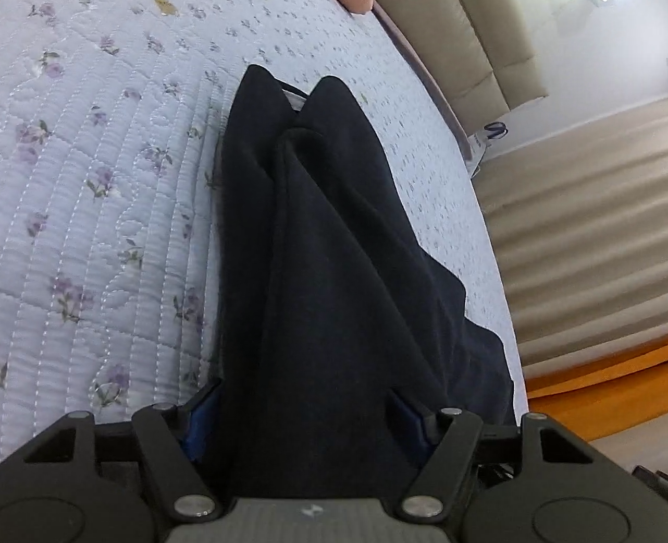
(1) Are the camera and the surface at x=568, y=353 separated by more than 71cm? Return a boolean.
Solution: True
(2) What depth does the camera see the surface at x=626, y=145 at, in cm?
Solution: 177.8cm
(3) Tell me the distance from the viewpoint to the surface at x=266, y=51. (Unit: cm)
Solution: 30.4cm
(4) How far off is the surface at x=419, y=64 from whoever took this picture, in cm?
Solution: 143.1cm
